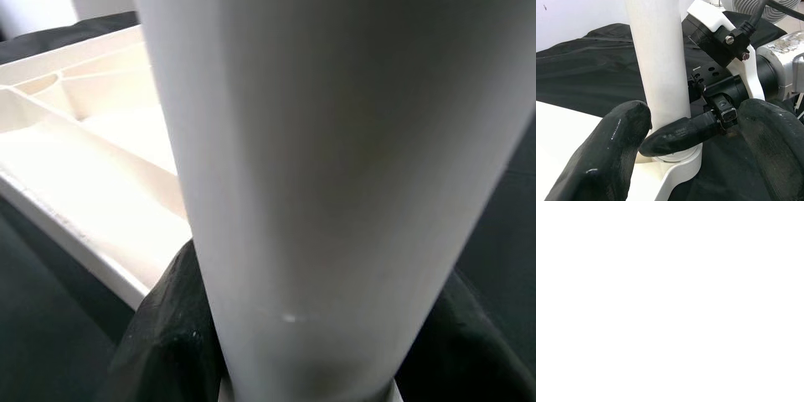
[request] Compute the depth of point <740, 42> in camera coordinates. Give it in centimetres. Return JSON.
[reply] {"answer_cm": 13.8}
[request] What distance is point <637, 136> from the camera at? Give it in centimetres. Return JSON.
[reply] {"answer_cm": 8.8}
[request] Could you estimate how far point <599, 106> is from the camera? Give it in centimetres. Return JSON.
[reply] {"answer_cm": 32.4}
[request] Quick one: depth of point <699, 137>? Give it in centimetres. Return JSON.
[reply] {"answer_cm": 16.0}
[request] What's the range from the camera to point <704, 66>? Give it in centimetres. Return JSON.
[reply] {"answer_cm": 19.6}
[request] closer to camera: point <676, 180> or point <664, 8>? Return JSON.
[reply] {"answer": "point <664, 8>"}
